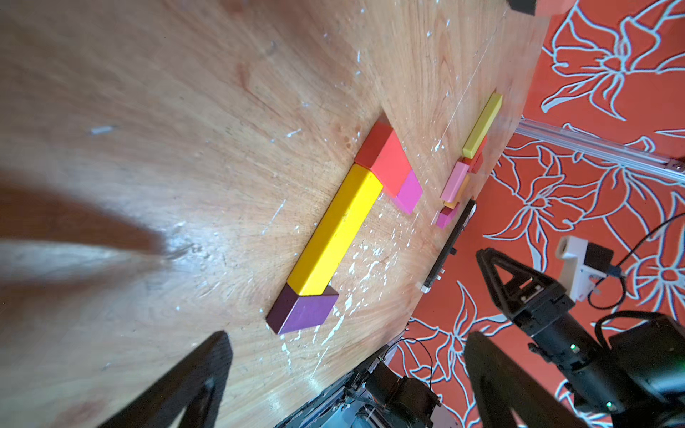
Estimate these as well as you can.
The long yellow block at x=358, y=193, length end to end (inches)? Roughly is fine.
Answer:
I'd guess 4 in.
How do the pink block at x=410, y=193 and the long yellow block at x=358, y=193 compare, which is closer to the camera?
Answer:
The nearer one is the long yellow block.
